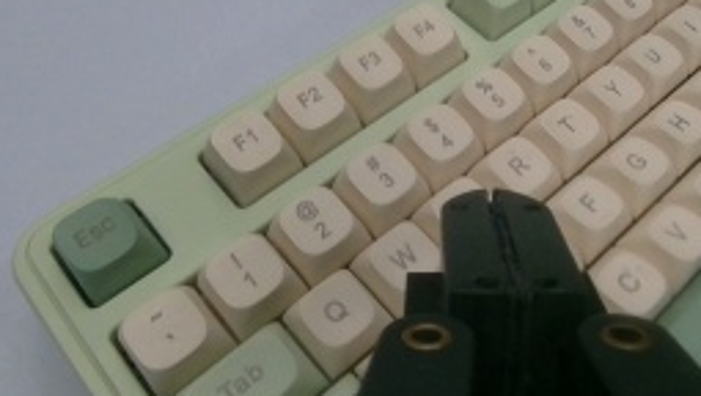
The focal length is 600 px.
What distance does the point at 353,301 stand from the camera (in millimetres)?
128

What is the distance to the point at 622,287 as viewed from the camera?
125 mm

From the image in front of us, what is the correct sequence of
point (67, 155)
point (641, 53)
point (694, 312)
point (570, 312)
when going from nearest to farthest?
point (570, 312)
point (694, 312)
point (641, 53)
point (67, 155)

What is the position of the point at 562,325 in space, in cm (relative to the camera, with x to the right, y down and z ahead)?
(2.6, 1.6, 7.0)

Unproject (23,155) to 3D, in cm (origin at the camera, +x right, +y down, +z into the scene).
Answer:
(-10.0, -1.3, 19.9)

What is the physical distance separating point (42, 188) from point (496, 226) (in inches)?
6.08

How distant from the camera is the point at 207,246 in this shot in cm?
14.2

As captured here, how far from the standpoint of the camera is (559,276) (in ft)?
0.238

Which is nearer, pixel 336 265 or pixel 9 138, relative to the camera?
pixel 336 265

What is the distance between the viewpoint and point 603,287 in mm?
125

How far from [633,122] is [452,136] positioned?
5.3cm

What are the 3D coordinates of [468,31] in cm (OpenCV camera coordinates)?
(3.5, -4.9, 17.3)

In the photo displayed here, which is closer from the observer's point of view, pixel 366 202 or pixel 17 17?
pixel 366 202

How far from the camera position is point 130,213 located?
0.456 feet

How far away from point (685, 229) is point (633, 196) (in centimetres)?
1.4

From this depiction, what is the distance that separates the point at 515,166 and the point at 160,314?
8.6cm

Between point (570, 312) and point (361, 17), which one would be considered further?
point (361, 17)

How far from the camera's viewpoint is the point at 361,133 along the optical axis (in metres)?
0.155

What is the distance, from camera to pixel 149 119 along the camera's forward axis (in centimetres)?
20.3

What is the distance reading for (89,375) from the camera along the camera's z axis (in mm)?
129

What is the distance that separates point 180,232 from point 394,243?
50mm

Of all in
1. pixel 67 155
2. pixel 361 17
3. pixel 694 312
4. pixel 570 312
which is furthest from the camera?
pixel 361 17

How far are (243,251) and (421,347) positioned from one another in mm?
73
